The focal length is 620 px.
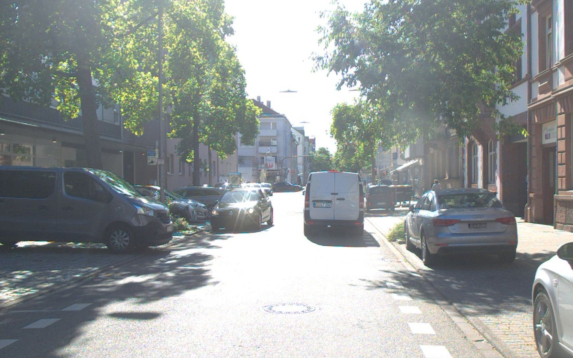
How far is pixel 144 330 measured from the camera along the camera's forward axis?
678 centimetres

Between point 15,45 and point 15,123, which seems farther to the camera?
point 15,123

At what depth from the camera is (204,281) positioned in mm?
10171

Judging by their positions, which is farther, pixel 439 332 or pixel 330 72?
pixel 330 72

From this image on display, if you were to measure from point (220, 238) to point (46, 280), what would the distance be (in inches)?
302

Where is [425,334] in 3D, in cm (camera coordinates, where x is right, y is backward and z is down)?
(148, -650, 158)

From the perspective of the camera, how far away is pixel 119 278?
10911 mm

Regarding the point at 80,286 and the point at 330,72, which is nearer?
the point at 80,286

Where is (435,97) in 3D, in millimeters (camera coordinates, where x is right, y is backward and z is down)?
(3885, -16018, -2027)

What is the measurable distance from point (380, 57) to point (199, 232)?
8.26 m

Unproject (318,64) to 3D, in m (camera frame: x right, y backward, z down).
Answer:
(0.90, -17.23, -3.04)

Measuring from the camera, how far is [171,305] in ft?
26.6

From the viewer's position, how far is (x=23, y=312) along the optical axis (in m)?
8.12

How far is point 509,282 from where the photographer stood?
9.55 metres

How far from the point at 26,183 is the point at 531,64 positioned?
685 inches

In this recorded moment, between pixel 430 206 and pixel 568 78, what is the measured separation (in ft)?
28.7

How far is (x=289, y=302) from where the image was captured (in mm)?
8077

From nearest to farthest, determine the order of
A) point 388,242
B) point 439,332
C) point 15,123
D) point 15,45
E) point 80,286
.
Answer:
point 439,332
point 80,286
point 388,242
point 15,45
point 15,123

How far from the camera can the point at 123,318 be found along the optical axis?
24.4 ft

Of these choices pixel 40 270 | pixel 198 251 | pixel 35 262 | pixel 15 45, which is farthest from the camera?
pixel 15 45

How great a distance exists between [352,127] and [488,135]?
11366 mm

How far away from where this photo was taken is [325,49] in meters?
17.2

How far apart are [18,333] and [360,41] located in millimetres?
11338
